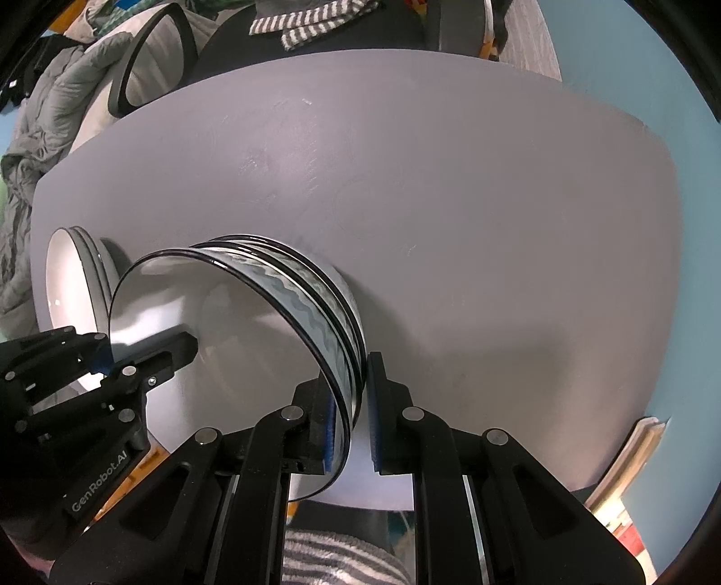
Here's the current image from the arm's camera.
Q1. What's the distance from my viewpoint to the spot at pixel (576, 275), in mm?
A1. 139

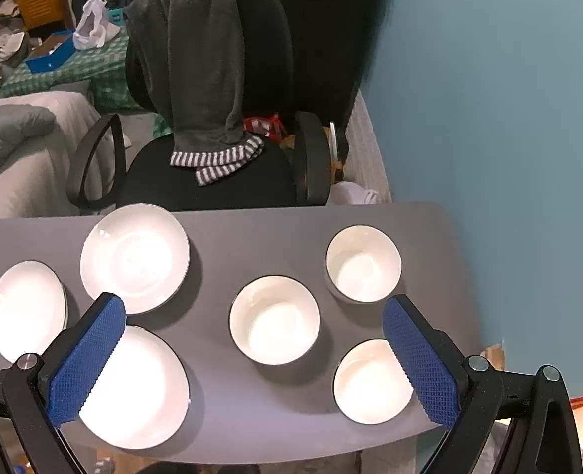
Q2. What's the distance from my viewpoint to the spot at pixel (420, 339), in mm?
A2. 85

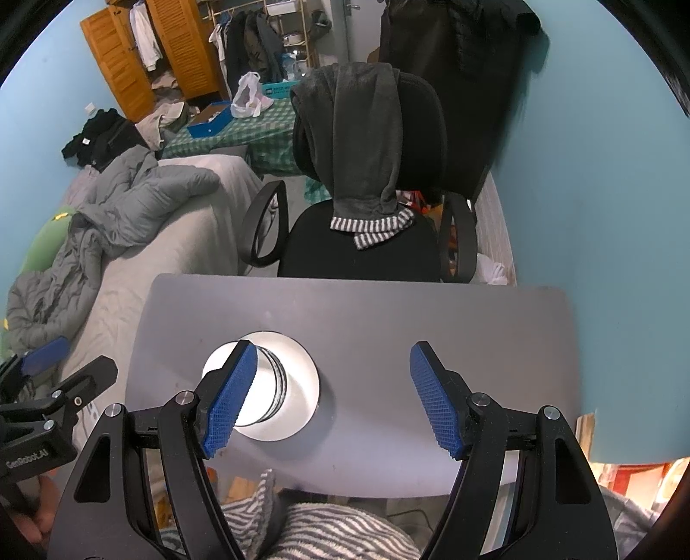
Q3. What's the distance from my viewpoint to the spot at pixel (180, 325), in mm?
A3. 446

